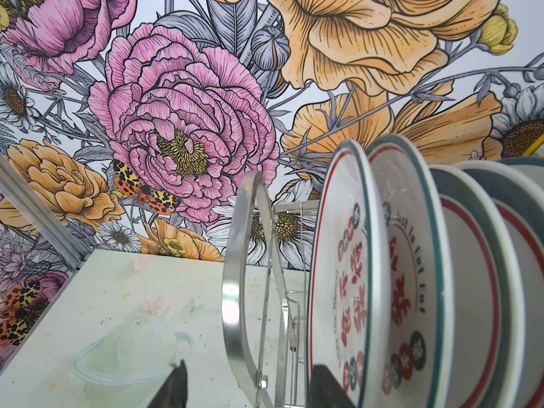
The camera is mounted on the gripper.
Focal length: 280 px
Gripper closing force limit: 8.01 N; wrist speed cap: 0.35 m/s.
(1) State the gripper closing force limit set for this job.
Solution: 8.01 N
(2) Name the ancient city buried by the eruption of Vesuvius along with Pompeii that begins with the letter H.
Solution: Herculaneum
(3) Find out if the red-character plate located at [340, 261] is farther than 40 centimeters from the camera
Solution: nope
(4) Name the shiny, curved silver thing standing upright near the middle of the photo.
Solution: The metal end of a dish rack
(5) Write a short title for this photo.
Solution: Plates in a rack by floral wallpaper
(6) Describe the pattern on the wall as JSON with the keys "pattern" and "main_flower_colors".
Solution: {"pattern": "floral", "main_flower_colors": ["pink", "orange"]}
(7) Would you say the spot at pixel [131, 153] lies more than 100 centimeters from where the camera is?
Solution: nope
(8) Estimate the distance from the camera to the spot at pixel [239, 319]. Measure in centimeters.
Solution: 15.8 centimeters
